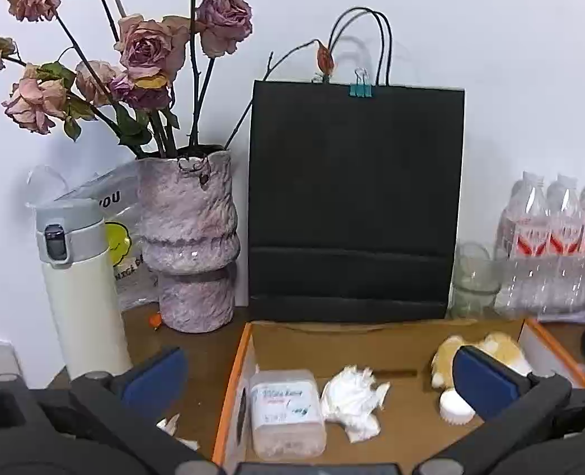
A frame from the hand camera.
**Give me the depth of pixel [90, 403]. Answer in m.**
Estimated at 0.078 meters.

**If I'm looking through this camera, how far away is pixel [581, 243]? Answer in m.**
Approximately 0.528 meters.

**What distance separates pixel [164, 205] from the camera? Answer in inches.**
I'd say 19.2 inches.

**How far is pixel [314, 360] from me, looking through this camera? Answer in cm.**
Roughly 45.2 centimeters.

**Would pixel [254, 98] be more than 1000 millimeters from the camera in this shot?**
No.

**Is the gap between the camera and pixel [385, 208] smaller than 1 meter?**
Yes.

